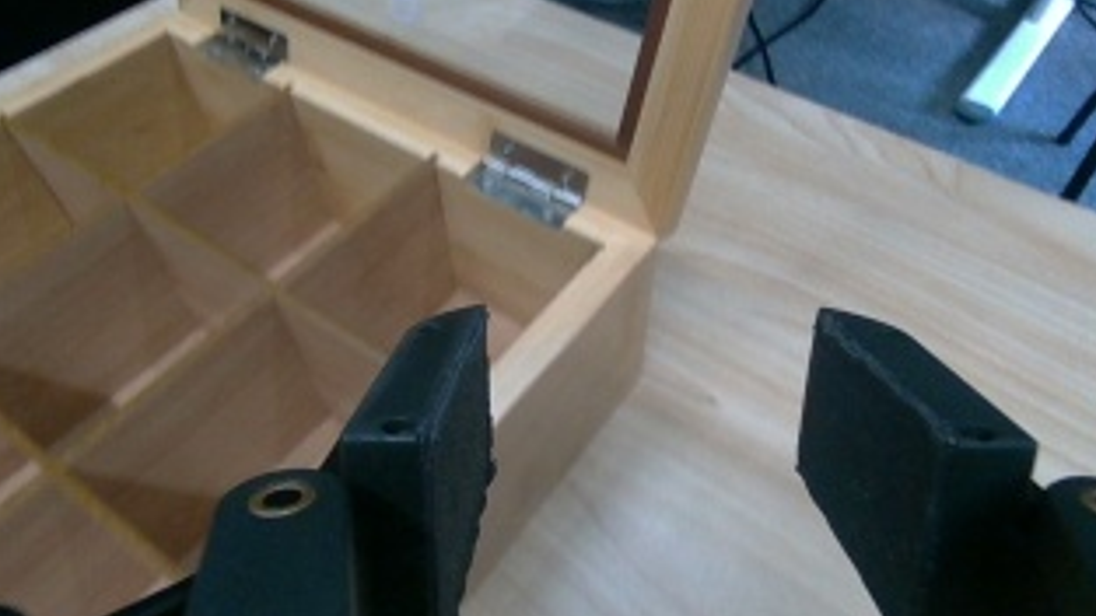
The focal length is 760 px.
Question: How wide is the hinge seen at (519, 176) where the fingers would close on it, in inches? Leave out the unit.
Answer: 0.7

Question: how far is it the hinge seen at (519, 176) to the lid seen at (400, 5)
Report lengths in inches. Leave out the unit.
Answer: 4.4

